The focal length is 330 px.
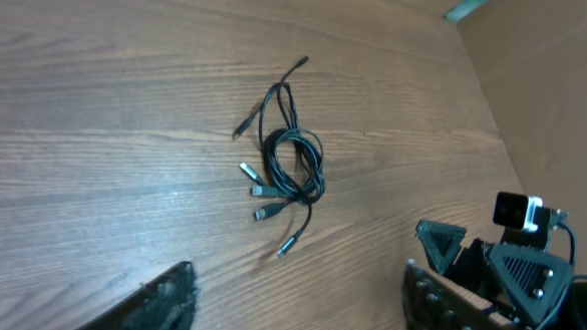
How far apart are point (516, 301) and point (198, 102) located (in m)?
0.43

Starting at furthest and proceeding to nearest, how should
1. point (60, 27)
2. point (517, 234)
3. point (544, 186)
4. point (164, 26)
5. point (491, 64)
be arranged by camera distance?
point (491, 64)
point (544, 186)
point (164, 26)
point (60, 27)
point (517, 234)

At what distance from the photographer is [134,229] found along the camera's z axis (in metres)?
0.37

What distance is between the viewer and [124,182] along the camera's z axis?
0.38 m

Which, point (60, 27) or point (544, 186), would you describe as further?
point (544, 186)

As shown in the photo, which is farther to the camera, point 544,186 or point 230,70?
point 544,186

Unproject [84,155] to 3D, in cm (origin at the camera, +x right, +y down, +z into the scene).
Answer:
(-23.0, -1.0, 36.5)

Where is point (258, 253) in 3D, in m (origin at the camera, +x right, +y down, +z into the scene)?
(-0.046, 0.116, 0.429)

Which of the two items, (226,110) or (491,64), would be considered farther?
(491,64)

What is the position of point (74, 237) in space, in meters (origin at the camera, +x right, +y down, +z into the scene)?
(-0.222, 0.073, 0.336)

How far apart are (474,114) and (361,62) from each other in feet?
1.31

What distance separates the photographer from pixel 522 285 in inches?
11.57

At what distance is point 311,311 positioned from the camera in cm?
44.0

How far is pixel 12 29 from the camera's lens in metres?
0.37

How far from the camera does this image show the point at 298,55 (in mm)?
589

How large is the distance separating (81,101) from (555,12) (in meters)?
1.03

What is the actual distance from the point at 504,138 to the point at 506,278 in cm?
74.6

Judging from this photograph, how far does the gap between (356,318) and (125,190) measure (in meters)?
0.36

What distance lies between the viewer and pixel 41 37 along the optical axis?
382 millimetres

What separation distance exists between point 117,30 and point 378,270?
0.51 m

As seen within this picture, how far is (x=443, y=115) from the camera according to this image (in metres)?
0.77

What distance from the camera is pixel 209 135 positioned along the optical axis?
448mm

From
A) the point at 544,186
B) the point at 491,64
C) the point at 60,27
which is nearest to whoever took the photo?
the point at 60,27
